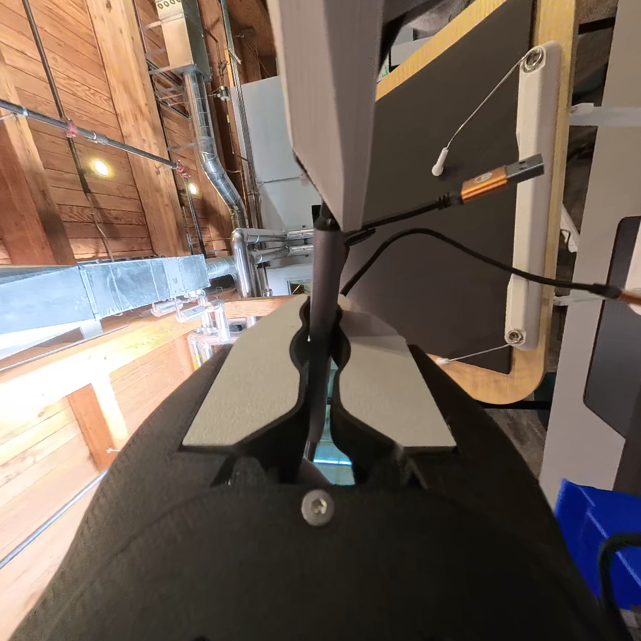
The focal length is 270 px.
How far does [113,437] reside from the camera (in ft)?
7.185

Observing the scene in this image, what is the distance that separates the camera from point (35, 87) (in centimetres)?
201.5

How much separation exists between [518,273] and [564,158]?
0.086 meters

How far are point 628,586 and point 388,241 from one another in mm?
485

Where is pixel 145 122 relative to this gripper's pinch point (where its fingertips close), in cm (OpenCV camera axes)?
(-169.6, -190.9, 246.7)

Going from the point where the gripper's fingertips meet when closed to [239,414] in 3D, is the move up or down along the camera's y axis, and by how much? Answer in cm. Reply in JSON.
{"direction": "down", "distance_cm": 3.5}

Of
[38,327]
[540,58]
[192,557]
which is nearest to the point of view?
[192,557]

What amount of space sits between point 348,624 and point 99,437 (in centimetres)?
299.7

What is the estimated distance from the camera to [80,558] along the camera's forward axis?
4.6 cm

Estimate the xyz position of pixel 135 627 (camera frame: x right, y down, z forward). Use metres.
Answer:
(-0.025, 0.042, 0.037)

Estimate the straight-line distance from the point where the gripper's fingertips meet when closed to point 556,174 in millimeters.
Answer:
200

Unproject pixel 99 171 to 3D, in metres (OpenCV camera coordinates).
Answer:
(-1.843, -1.239, 2.241)

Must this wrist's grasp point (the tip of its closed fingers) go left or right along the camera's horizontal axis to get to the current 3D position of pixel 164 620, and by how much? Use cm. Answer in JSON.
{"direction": "left", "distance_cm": 2.2}

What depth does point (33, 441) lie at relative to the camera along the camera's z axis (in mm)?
1927

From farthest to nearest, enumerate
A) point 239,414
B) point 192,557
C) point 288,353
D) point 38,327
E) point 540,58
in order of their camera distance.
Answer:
point 38,327, point 540,58, point 288,353, point 239,414, point 192,557

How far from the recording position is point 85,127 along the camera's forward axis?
2362 millimetres

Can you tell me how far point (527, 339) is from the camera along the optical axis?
8.34 inches

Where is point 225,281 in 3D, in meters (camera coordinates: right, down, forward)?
(-1.286, -0.533, 3.653)

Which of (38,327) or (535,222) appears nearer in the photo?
(535,222)

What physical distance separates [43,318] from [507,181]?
186.2cm

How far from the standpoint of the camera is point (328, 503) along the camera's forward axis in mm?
50

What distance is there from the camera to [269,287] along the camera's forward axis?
13.876 ft

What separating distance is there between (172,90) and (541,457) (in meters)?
4.906

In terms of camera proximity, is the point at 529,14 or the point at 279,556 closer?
the point at 279,556

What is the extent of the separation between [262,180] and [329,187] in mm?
4960

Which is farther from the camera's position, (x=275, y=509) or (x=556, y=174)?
(x=556, y=174)

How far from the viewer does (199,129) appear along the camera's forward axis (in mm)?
2782
